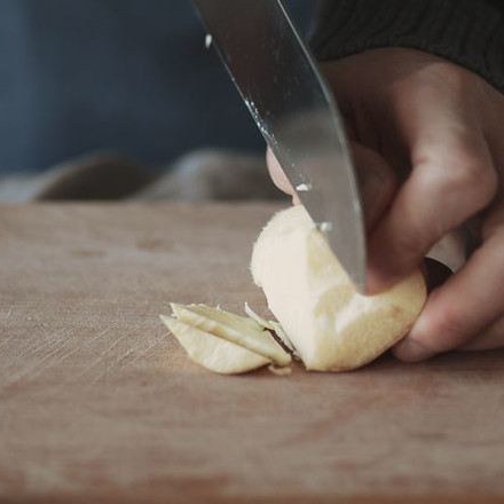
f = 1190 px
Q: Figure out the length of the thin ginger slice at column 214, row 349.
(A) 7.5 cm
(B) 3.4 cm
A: B
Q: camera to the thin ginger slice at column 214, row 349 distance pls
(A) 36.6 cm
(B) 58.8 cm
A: A
